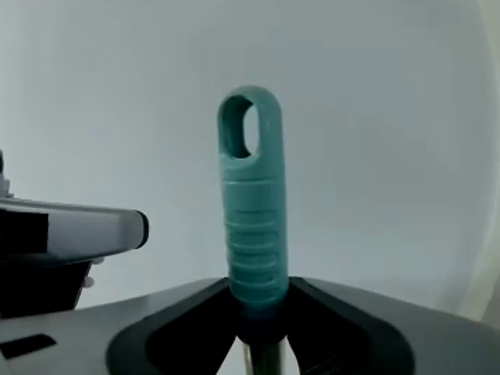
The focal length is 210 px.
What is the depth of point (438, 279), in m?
0.191
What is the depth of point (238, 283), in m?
0.083
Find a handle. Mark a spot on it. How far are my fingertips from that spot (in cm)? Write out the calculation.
Where the fingertips would meet: pixel (255, 265), depth ~ 10.7 cm
Handle: pixel (254, 188), depth ~ 7.5 cm
Ahead = object depth - fingertip depth = 7.5 - 10.7 = -3.2 cm
Right of the fingertips ~ 0.2 cm
Down from the fingertips ~ -4.4 cm
Straight-line distance = sqrt(ahead**2 + right**2 + down**2) = sqrt((-3.2)**2 + 0.2**2 + (-4.4)**2) = 5.4 cm
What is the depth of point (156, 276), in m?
0.261
